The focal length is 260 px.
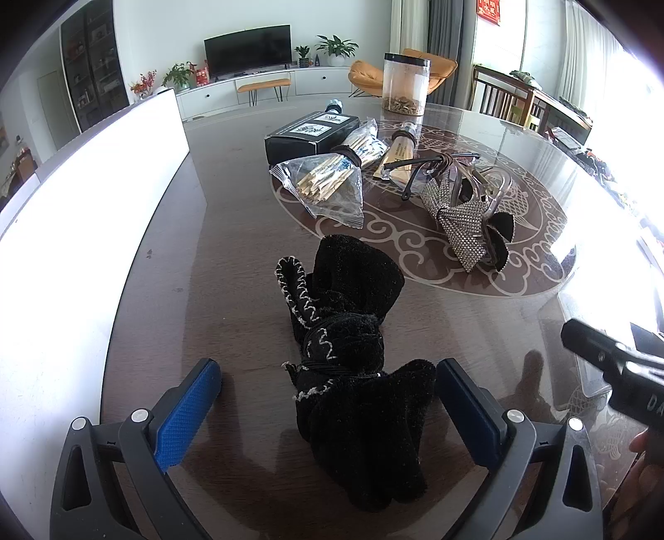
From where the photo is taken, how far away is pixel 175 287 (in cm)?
14.8

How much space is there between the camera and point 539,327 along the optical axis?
12.5cm

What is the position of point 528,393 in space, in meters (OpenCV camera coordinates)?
(0.116, 0.060, 0.102)

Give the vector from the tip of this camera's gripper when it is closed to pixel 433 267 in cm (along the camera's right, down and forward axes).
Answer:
(7.0, -4.9, 2.5)

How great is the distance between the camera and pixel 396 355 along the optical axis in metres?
0.122

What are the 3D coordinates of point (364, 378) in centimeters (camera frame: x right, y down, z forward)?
(1.4, 3.1, 8.5)

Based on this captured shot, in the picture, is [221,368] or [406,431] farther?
[221,368]

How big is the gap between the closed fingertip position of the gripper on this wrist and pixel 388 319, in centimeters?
3.9

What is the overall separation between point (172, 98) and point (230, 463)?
0.365 m

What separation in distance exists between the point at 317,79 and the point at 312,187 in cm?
277.0

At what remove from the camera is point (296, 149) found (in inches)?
8.19

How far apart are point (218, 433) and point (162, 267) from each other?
0.402 ft

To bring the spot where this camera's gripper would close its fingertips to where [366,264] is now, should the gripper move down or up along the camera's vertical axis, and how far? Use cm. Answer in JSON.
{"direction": "up", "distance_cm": 4.5}

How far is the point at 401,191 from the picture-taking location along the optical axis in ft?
0.682

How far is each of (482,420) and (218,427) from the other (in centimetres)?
11.0

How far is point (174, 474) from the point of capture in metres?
0.083

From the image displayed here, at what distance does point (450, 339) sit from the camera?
0.125 metres

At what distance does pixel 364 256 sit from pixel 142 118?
24.3 cm

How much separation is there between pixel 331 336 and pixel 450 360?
0.058m

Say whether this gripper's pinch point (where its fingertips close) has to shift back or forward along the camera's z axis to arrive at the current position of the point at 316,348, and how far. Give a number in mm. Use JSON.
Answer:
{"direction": "back", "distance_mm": 41}

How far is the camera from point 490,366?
115 mm

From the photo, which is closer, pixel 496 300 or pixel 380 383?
pixel 380 383

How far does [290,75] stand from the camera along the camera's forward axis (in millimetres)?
1912

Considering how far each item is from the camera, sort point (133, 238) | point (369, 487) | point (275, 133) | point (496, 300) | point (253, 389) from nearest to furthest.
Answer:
1. point (369, 487)
2. point (253, 389)
3. point (496, 300)
4. point (133, 238)
5. point (275, 133)

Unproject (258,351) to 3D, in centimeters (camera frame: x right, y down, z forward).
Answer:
(-3.3, 3.2, 12.4)

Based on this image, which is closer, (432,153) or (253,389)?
(253,389)

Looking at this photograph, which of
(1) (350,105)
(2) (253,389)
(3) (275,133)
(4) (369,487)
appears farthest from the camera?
(1) (350,105)
